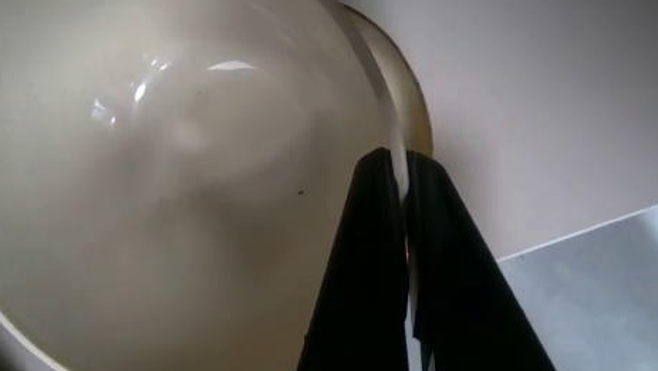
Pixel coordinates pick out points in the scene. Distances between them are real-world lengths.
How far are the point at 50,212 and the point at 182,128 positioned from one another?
6.0 cm

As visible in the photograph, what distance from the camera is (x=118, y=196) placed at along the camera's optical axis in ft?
0.68

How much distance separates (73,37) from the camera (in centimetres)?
18.1

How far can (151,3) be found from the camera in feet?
0.58

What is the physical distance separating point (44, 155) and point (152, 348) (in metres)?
0.09

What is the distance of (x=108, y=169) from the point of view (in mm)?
205

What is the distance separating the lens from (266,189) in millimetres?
200

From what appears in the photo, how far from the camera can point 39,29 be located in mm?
172

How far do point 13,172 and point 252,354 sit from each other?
114 mm

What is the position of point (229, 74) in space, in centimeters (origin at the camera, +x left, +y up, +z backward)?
(4.1, 4.7, -19.9)

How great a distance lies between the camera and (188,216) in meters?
0.21

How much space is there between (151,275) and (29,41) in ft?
0.32

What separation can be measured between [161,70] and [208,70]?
0.02 metres

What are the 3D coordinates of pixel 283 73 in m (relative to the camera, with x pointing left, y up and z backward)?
(0.018, 0.045, -0.188)

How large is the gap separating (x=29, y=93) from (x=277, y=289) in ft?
0.39

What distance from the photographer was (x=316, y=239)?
0.19m

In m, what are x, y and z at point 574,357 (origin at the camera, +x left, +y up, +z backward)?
(-0.269, -0.188, -0.491)

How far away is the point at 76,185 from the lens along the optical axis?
0.653ft
